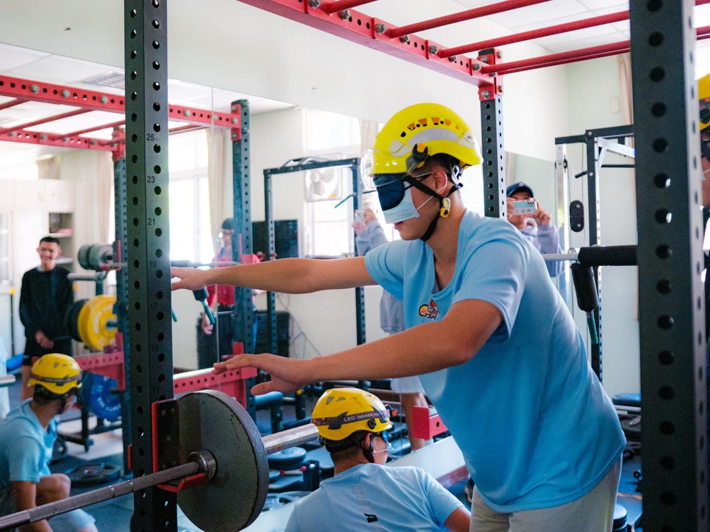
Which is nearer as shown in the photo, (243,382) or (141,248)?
(141,248)

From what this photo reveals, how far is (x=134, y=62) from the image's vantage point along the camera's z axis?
1.33m

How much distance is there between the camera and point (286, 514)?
297 centimetres

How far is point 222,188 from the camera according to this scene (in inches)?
144

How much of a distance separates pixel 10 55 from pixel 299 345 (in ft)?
9.79

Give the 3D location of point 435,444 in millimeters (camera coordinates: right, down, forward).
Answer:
(502, 1119, 3999)

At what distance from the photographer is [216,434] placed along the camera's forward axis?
4.37 feet

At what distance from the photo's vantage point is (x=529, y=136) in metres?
6.25

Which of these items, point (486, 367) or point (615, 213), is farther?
point (615, 213)

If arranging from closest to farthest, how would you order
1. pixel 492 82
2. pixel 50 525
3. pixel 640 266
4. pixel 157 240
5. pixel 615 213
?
pixel 640 266, pixel 157 240, pixel 492 82, pixel 50 525, pixel 615 213

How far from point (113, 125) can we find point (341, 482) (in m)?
2.75

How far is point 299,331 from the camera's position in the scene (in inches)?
200

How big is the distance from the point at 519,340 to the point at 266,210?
3275 mm

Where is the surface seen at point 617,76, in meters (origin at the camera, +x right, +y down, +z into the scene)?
(2.76, -1.99, 6.76)

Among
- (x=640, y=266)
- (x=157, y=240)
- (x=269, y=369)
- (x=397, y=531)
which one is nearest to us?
(x=640, y=266)

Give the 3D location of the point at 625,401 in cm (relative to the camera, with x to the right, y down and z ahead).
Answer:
(219, 110, 522)

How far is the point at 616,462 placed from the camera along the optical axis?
1381 mm

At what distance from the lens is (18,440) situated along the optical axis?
2843mm

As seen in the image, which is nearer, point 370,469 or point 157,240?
point 157,240

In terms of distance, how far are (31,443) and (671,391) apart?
2.86 meters

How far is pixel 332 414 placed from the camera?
2.02m

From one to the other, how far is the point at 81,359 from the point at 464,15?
330cm

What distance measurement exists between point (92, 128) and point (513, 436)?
334cm
